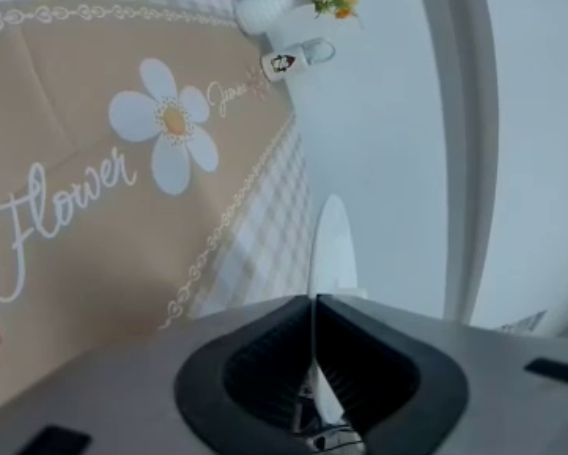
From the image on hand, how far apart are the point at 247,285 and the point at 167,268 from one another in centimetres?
15.0

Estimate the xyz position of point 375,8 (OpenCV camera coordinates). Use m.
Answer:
(0.293, -0.725, 0.539)

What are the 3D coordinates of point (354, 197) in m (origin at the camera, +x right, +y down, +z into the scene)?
(0.312, -0.127, 1.005)

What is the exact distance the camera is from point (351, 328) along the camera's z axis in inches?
3.38

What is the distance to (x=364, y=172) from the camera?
0.925 m

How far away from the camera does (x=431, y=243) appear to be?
111.5 centimetres

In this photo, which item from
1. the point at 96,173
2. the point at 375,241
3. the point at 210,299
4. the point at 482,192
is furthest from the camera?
the point at 375,241

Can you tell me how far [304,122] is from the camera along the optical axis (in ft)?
2.732

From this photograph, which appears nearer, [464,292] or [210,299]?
[210,299]

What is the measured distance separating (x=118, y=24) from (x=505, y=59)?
99.1 centimetres

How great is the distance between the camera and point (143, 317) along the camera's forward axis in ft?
0.673

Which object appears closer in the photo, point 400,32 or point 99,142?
point 99,142

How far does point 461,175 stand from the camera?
2.781ft

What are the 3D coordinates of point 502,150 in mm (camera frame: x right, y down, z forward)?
(814, -253, 629)

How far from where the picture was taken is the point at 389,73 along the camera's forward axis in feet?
2.196

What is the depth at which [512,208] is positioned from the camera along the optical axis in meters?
0.772

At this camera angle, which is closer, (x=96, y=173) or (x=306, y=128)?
(x=96, y=173)

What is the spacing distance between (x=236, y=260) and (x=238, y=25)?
56.7 cm

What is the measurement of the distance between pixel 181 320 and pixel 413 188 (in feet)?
3.280

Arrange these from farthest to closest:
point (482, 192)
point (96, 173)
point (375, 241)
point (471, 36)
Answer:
point (375, 241), point (482, 192), point (471, 36), point (96, 173)

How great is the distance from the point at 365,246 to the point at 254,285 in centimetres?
92.6

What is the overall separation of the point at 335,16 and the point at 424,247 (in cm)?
114.8

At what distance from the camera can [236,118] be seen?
1.409 ft
